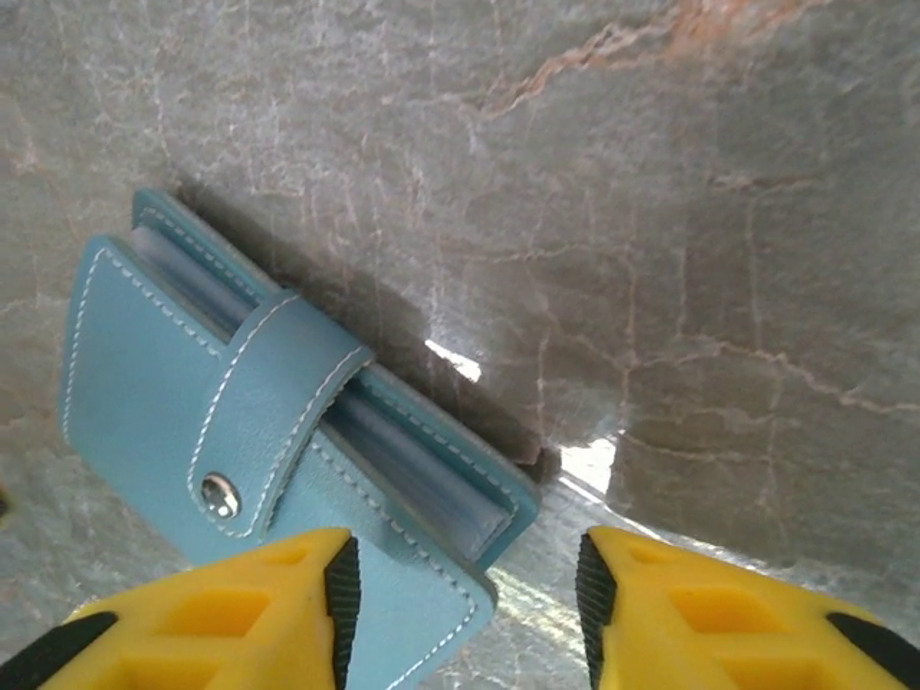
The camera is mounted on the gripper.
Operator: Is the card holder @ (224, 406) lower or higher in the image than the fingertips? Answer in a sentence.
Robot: The card holder @ (224, 406) is higher in the image.
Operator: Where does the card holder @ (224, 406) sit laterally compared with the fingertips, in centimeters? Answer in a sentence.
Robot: Lining my fingers up with the card holder @ (224, 406) takes a sideways move of 4.3 cm to the left.
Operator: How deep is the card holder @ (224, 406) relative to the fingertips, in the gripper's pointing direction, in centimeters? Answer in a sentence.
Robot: Only counting the approach direction, the card holder @ (224, 406) is forward of the fingertip plane by 1.6 cm.
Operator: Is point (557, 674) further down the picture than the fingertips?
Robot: Yes.
